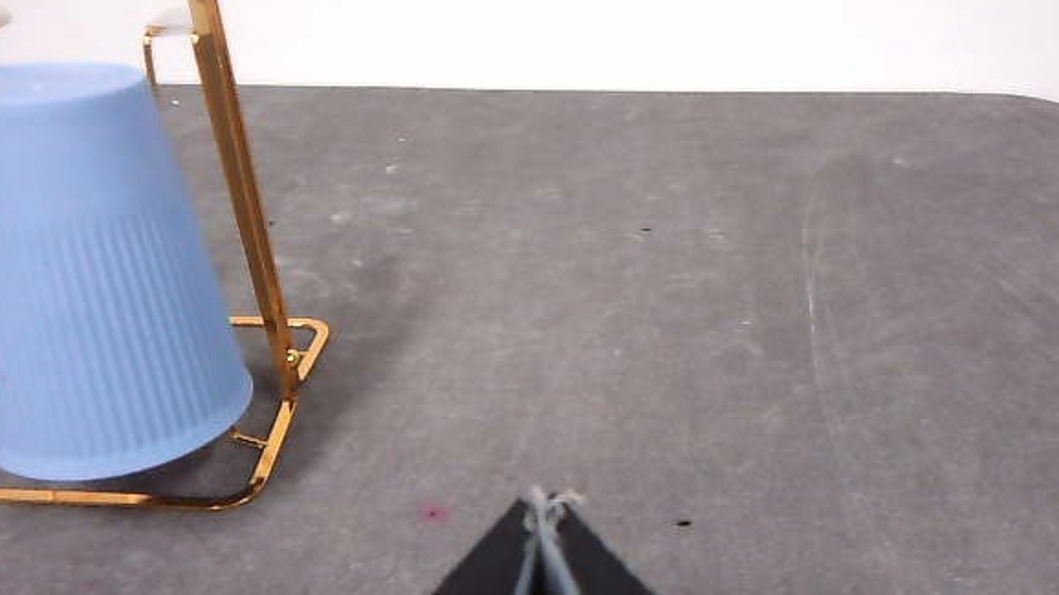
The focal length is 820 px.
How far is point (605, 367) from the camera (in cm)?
36.9
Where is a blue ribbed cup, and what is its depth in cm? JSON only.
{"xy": [107, 370], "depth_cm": 23.9}
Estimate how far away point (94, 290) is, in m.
0.232
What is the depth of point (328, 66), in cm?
71.1
